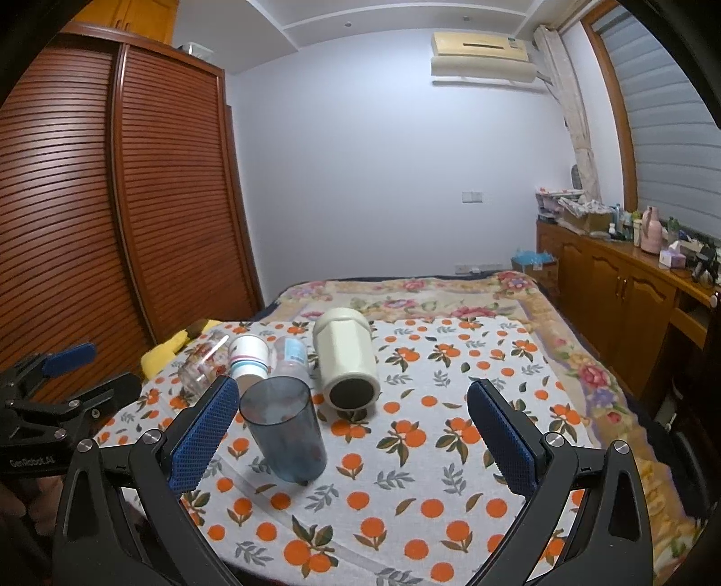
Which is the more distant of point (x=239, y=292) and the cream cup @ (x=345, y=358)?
Point (x=239, y=292).

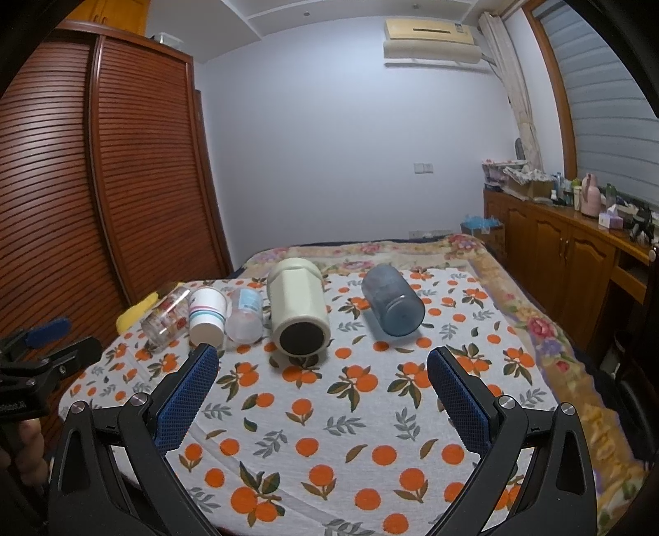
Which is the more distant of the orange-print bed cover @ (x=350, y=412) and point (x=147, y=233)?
Point (x=147, y=233).

